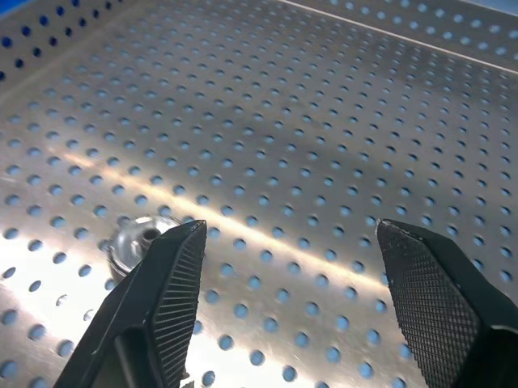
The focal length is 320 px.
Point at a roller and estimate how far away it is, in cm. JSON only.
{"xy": [138, 241], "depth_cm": 20.5}
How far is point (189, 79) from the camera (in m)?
0.31
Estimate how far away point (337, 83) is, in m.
0.33
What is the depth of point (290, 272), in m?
0.21
